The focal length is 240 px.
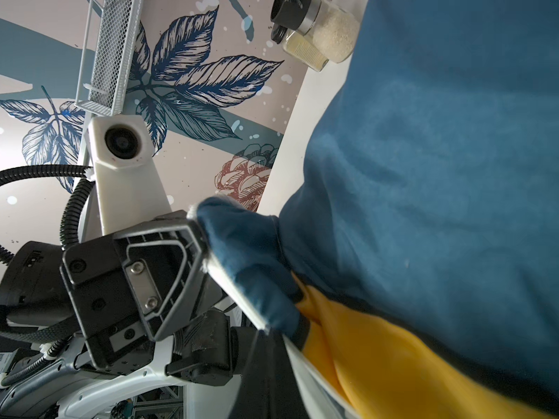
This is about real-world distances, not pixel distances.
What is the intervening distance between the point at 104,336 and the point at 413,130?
168 mm

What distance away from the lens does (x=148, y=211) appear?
165 millimetres

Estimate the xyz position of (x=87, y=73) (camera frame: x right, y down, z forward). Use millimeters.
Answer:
(-345, -227, 402)

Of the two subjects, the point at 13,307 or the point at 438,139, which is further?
the point at 13,307

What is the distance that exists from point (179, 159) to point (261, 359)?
0.549 m

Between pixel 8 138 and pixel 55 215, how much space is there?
6.22 inches

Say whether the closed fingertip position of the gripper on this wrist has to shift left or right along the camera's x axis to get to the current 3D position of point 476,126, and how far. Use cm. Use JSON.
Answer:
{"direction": "right", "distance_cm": 5.1}

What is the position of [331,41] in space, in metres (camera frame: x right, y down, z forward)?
(0.078, -0.240, 0.362)

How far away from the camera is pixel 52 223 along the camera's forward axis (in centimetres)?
49.5

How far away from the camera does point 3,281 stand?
5.81 inches

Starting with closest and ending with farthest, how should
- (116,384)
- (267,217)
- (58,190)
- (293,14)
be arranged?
(267,217)
(116,384)
(293,14)
(58,190)

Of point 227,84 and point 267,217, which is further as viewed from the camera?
point 227,84

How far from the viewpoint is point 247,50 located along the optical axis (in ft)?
1.699

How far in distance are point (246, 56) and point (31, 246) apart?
1.667 ft

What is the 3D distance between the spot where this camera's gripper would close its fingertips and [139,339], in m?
0.089

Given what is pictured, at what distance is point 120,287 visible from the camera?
131mm

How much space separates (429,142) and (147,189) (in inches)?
6.63

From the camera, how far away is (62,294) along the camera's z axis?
6.33 inches

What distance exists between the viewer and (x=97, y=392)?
0.273 metres

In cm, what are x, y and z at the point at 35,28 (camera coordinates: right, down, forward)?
(-42.5, -29.3, 38.3)

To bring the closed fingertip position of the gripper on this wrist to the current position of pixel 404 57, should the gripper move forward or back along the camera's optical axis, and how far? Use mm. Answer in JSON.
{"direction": "back", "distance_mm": 26}

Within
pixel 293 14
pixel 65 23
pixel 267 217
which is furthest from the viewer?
pixel 65 23

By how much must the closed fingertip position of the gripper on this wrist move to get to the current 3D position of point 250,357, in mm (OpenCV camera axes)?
(-5, -5, -19)

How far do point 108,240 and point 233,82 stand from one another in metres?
0.492

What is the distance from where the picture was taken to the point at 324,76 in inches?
17.28

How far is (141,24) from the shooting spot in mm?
432

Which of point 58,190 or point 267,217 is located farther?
point 58,190
